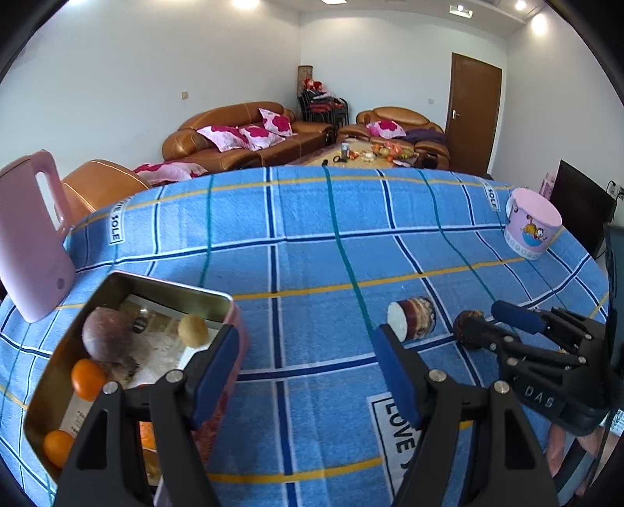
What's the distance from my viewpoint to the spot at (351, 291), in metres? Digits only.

0.224

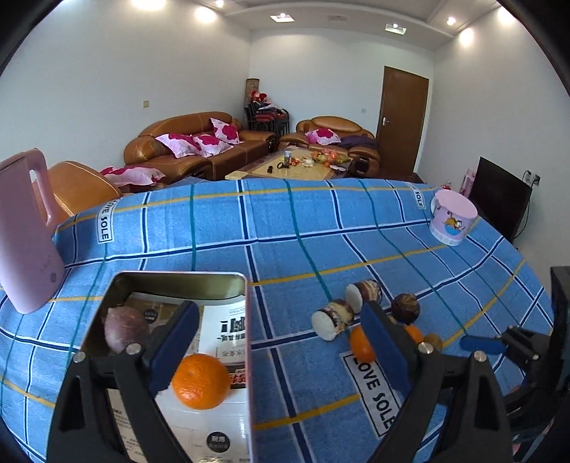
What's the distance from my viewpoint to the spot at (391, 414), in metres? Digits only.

0.128

